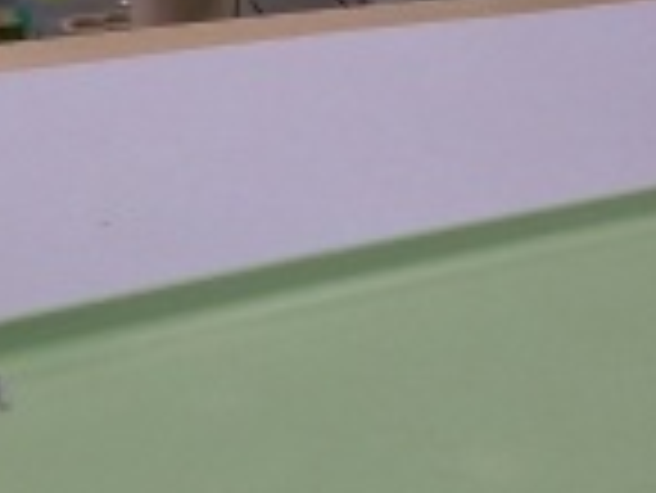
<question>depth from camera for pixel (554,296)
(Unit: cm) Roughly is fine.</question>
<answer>Close to 35 centimetres.</answer>
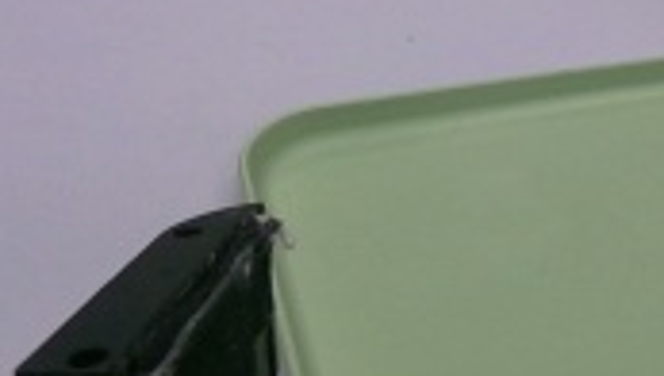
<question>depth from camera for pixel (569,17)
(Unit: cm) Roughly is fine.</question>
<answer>Close to 40 centimetres.</answer>
